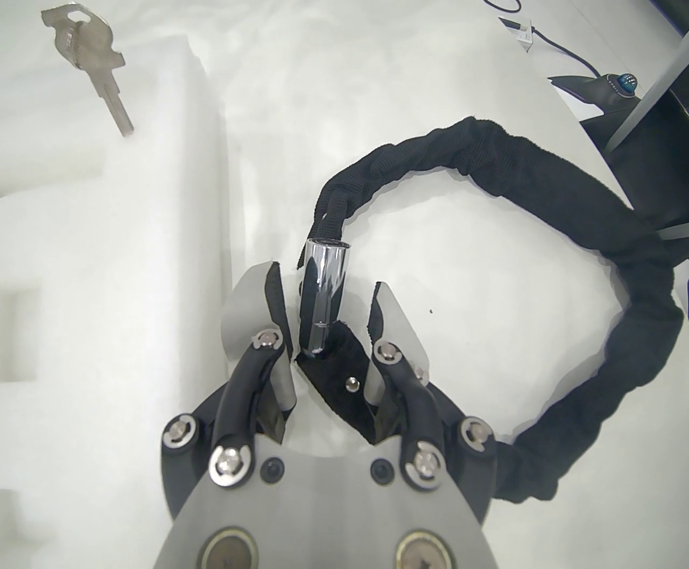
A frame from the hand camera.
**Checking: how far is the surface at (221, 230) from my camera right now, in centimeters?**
15.0 cm

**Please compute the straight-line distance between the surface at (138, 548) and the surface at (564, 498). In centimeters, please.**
20.0 cm

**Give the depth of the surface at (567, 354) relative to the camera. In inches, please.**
5.5 in

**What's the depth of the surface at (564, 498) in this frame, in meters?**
0.123 m

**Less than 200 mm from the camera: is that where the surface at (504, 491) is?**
yes

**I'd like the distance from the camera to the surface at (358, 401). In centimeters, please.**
11.4 cm

